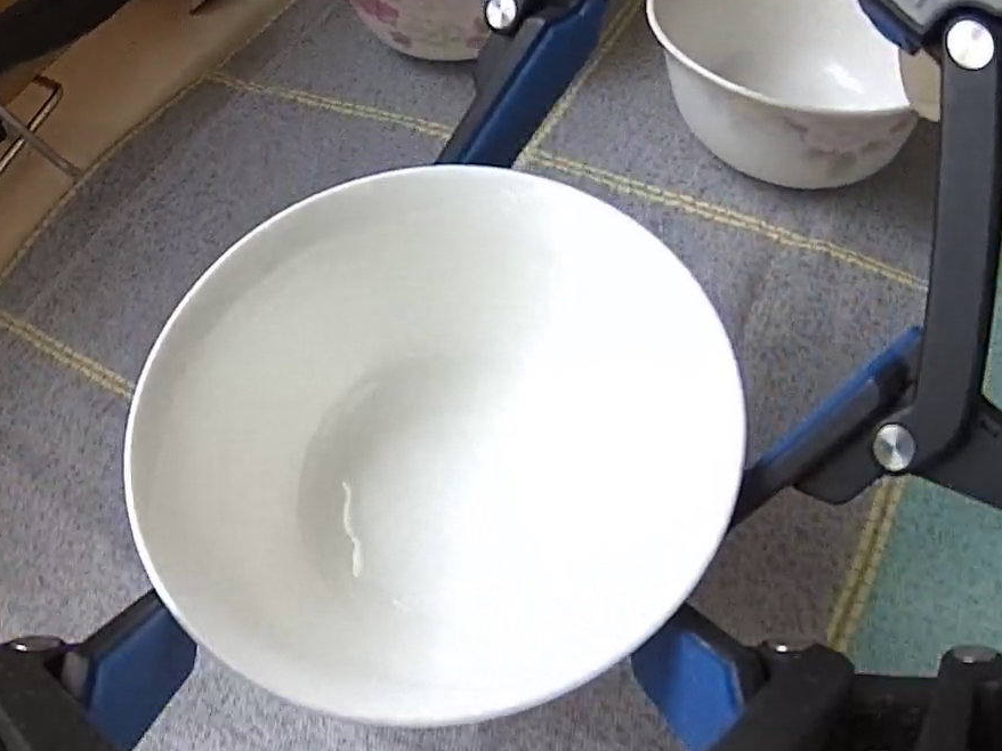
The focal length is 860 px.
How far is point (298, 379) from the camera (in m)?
0.171
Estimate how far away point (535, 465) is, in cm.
16.8
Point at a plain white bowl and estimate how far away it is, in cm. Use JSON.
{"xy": [435, 455], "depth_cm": 17.5}
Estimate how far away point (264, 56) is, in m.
0.360
